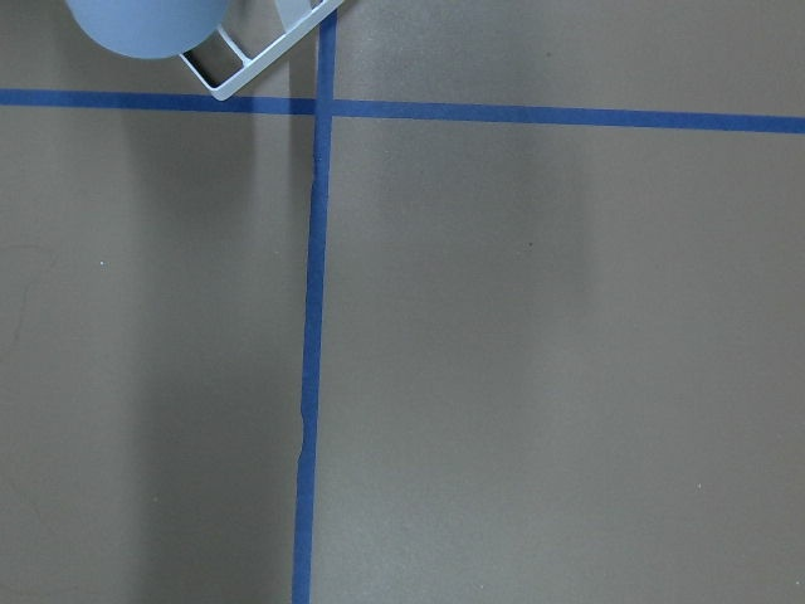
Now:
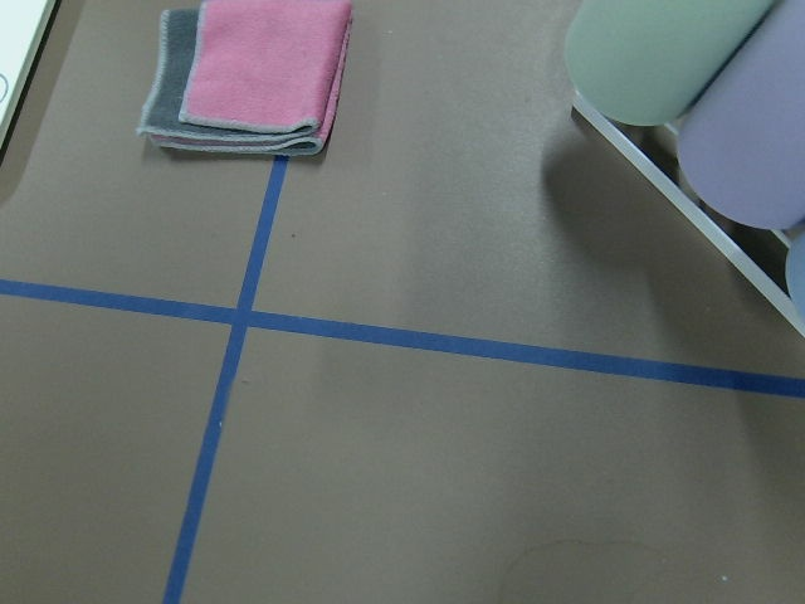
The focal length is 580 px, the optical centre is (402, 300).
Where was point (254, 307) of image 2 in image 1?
out of view
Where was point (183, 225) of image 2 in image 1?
out of view
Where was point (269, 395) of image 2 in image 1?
out of view
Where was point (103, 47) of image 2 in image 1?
out of view
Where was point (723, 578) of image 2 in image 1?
[103, 265]
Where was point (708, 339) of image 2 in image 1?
[99, 66]
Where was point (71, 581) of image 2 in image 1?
out of view
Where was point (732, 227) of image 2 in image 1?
out of view
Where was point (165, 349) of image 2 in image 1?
out of view
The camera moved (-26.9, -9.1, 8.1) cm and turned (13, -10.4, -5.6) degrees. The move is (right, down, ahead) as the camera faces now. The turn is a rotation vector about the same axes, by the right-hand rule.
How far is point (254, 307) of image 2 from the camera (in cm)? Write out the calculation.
Match in image 1: out of view, so can't triangulate
Depth ≈ 36.0 cm
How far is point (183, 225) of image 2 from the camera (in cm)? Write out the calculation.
Match in image 1: out of view, so can't triangulate
Depth ≈ 38.4 cm
